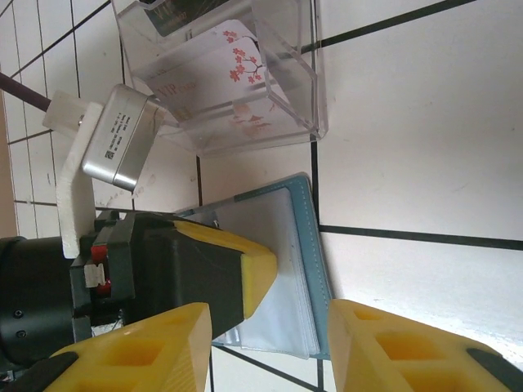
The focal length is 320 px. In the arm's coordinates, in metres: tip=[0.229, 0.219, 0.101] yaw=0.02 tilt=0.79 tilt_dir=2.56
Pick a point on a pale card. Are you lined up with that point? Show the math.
Pale card: pixel (234, 69)
Going straight down, the gripper lands at: (382, 258)
Gap right in the image ~ -0.057 m
Gap up in the image ~ 0.096 m
Image right, in the arm's axes = (cos(yaw), sin(yaw)) = (cos(0.02), sin(0.02)) = (1.000, 0.020)
Image up, in the arm's axes = (-sin(yaw), cos(yaw)) = (-0.020, 1.000)
Move = gap right * image right + gap up * image up = -0.057 * (1.000, 0.020) + 0.096 * (-0.020, 1.000) = (-0.059, 0.095) m
Target = tip + move = (0.229, 0.219) + (-0.059, 0.095) = (0.170, 0.314) m
Length of the move = sqrt((-0.059)**2 + 0.095**2) = 0.112 m
Lined up (within 0.02 m)? 0.112 >= 0.02, so no
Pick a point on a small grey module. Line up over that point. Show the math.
Small grey module: pixel (123, 143)
Going straight down, the gripper lands at: (382, 258)
Gap right in the image ~ -0.072 m
Gap up in the image ~ 0.057 m
Image right, in the arm's axes = (cos(yaw), sin(yaw)) = (cos(0.02), sin(0.02)) = (1.000, 0.020)
Image up, in the arm's axes = (-sin(yaw), cos(yaw)) = (-0.020, 1.000)
Move = gap right * image right + gap up * image up = -0.072 * (1.000, 0.020) + 0.057 * (-0.020, 1.000) = (-0.073, 0.056) m
Target = tip + move = (0.229, 0.219) + (-0.073, 0.056) = (0.156, 0.275) m
Length of the move = sqrt((-0.073)**2 + 0.056**2) = 0.092 m
Already lined up (within 0.02 m)? 0.092 >= 0.02, so no
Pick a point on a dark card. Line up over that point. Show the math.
Dark card: pixel (172, 12)
Going straight down, the gripper lands at: (382, 258)
Gap right in the image ~ -0.099 m
Gap up in the image ~ 0.138 m
Image right, in the arm's axes = (cos(yaw), sin(yaw)) = (cos(0.02), sin(0.02)) = (1.000, 0.020)
Image up, in the arm's axes = (-sin(yaw), cos(yaw)) = (-0.020, 1.000)
Move = gap right * image right + gap up * image up = -0.099 * (1.000, 0.020) + 0.138 * (-0.020, 1.000) = (-0.102, 0.136) m
Target = tip + move = (0.229, 0.219) + (-0.102, 0.136) = (0.127, 0.355) m
Length of the move = sqrt((-0.102)**2 + 0.136**2) = 0.170 m
Already lined up (within 0.02 m)? 0.170 >= 0.02, so no
